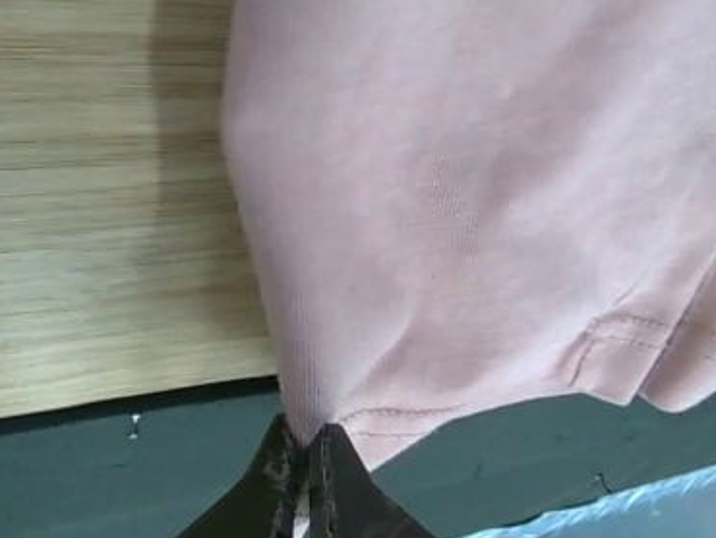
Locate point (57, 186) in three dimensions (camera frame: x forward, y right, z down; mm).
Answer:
(119, -47, -13)

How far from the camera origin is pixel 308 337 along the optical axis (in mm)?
146

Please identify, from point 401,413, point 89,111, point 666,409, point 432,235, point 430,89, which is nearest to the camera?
point 89,111

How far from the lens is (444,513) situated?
25.2 centimetres

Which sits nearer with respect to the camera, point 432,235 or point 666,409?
point 432,235

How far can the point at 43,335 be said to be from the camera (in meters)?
0.137

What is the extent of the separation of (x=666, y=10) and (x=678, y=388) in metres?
0.120

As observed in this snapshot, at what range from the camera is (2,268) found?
0.125 metres

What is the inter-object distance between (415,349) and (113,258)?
0.071 m

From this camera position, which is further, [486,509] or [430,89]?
[486,509]

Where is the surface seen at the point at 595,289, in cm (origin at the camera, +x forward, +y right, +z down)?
(18.7, 5.7, 0.5)

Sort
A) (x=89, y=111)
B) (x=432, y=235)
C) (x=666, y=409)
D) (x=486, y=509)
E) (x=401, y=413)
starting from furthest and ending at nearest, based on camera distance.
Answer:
(x=486, y=509), (x=666, y=409), (x=401, y=413), (x=432, y=235), (x=89, y=111)

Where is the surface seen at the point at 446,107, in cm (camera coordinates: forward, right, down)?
(13.9, 1.5, -2.8)

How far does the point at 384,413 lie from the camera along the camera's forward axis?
17.9cm

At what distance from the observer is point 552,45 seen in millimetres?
141

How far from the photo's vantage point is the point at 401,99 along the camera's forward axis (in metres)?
0.132

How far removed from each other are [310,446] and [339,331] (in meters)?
0.025

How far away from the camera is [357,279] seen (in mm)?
149

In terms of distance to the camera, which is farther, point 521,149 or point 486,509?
point 486,509

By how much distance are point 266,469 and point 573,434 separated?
0.168m

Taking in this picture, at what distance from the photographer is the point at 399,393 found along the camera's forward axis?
6.98 inches

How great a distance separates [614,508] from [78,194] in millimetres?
268

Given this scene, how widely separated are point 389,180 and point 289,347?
3.6 centimetres
